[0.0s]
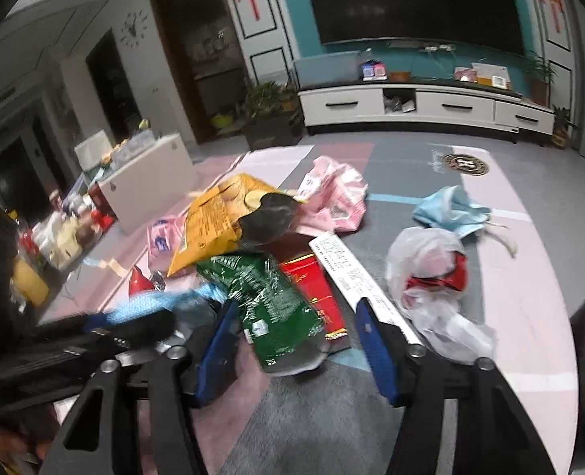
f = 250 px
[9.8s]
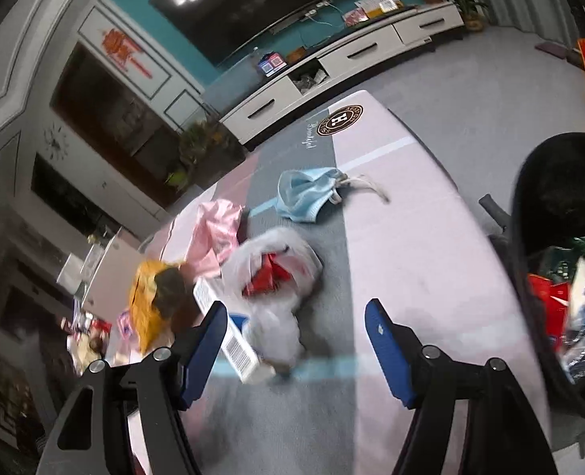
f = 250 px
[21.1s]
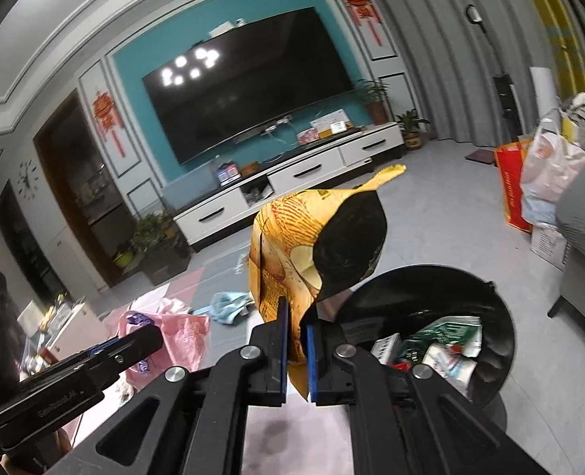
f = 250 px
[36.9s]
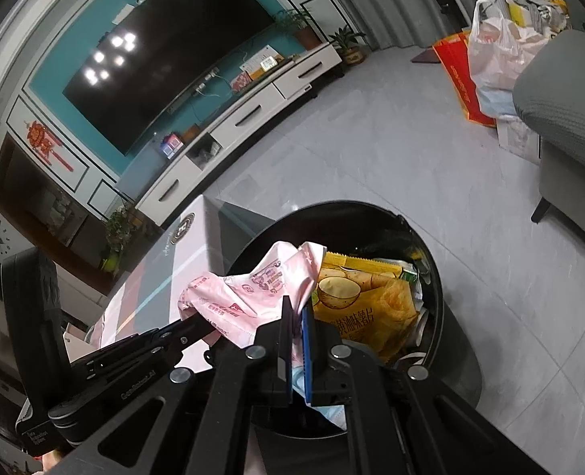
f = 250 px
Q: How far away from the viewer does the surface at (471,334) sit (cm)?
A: Roughly 40.2 cm
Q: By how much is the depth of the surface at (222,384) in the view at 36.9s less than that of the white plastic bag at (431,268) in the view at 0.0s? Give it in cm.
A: 7.8 cm
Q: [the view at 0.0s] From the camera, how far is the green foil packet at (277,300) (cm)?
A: Roughly 14.5 cm
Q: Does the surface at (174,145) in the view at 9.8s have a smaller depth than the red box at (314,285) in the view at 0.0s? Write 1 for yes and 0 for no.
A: 0
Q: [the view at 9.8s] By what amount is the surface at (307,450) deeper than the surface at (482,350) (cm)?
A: Roughly 2.3 cm
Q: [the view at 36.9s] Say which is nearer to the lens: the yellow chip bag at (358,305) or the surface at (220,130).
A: The yellow chip bag at (358,305)
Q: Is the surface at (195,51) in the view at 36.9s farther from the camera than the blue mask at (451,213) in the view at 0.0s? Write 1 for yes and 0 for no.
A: 1
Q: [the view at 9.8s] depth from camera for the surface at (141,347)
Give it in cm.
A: Roughly 24.2 cm
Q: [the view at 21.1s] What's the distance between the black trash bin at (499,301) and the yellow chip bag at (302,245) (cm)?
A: Roughly 26.1 cm
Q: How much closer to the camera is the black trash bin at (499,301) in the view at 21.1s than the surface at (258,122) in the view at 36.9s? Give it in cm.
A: 149.7 cm
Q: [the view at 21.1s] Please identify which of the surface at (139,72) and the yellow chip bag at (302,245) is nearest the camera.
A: The yellow chip bag at (302,245)
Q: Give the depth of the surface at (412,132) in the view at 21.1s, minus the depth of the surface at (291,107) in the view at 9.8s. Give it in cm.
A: 43.8 cm
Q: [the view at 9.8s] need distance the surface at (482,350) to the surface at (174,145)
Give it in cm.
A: Roughly 365.5 cm
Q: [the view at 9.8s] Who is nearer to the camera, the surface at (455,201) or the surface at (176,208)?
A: The surface at (455,201)
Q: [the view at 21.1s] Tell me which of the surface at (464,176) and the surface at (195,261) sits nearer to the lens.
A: The surface at (464,176)
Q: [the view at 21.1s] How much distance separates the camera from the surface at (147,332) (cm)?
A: Roughly 12.8 cm
